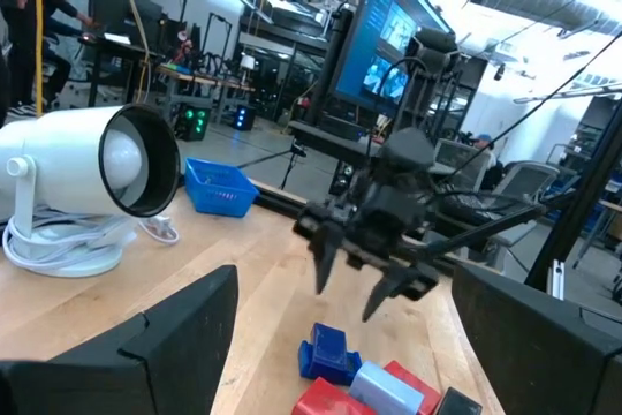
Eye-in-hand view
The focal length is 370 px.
In the robot's wrist image, does the tool tip move up or down to aim at the red cube at pixel 323,395?
1. down 2. up
1

From the gripper's perspective, how far above or below its aim is the blue block at pixel 333,363?
1. up: 188 mm 2. down: 188 mm
2

Give me the depth of the blue block at pixel 333,363.
1. 704 mm 2. 1020 mm 3. 487 mm 4. 336 mm
4

Tell me the distance from the viewpoint to the red cube at pixel 323,395.
1. 150 mm 2. 586 mm 3. 297 mm 4. 76 mm
3

